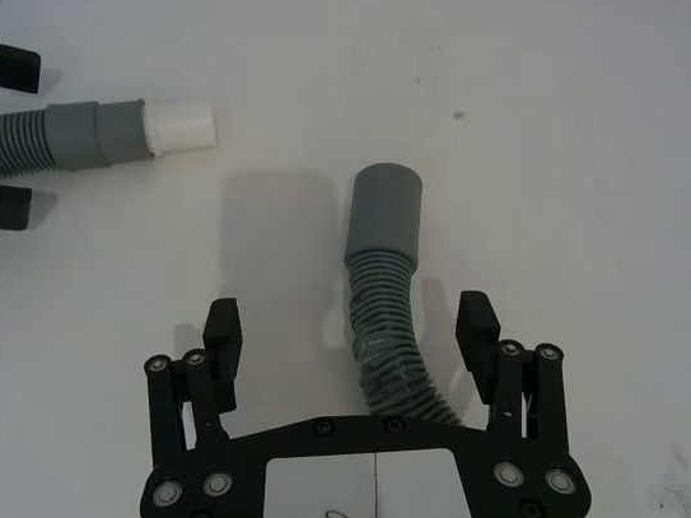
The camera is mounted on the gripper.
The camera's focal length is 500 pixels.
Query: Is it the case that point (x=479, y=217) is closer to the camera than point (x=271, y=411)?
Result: No
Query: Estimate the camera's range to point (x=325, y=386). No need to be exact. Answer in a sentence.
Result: From the look of it, point (x=325, y=386) is 169 mm from the camera.
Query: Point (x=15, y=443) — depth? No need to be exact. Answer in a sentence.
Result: Along the camera's viewing axis, point (x=15, y=443) is 156 mm out.
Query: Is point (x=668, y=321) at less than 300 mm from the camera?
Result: Yes
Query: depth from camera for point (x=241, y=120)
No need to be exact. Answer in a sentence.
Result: Along the camera's viewing axis, point (x=241, y=120) is 212 mm out.
